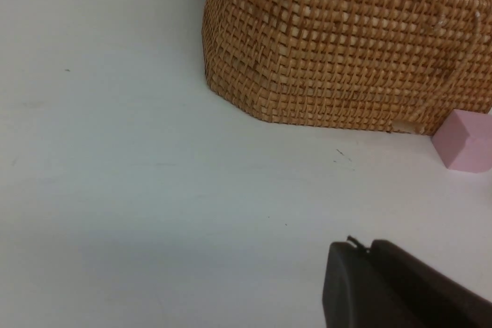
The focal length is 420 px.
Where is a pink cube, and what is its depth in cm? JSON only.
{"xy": [467, 140], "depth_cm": 32.0}
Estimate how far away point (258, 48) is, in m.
0.30
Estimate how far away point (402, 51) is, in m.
0.30
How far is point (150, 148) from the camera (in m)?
0.29
